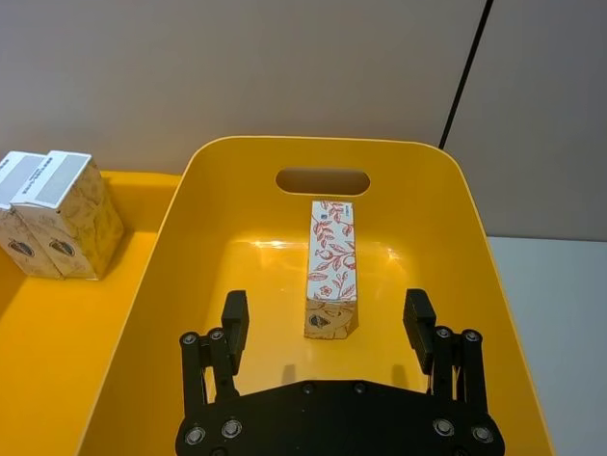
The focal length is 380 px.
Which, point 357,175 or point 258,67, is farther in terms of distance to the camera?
point 357,175

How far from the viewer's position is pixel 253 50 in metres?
0.26

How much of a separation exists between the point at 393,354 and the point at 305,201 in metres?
0.15

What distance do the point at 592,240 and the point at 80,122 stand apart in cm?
49.9

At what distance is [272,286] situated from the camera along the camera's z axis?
1.138 ft

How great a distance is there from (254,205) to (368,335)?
0.15 metres

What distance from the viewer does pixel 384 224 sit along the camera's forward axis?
14.12 inches

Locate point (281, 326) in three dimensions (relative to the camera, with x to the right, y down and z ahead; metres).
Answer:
(-0.018, 0.083, 0.322)

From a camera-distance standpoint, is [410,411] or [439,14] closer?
[410,411]

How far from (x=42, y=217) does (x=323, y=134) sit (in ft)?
0.73

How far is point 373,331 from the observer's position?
320 mm

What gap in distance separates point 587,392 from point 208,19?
393 mm

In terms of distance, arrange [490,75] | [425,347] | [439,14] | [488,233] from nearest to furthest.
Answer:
[425,347] → [439,14] → [490,75] → [488,233]

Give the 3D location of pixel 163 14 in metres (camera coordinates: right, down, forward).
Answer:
(-0.091, -0.139, 0.244)

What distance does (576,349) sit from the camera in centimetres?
31.7

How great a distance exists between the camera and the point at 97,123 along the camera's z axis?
31.4 cm

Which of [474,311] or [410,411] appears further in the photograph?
[474,311]

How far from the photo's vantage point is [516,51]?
0.25 m

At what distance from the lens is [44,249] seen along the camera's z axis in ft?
1.02

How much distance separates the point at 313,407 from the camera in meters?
0.12

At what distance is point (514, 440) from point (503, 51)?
23.1 centimetres

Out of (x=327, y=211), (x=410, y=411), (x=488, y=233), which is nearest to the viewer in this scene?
(x=410, y=411)

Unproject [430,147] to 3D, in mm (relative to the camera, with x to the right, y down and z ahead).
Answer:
(98, -63, 293)
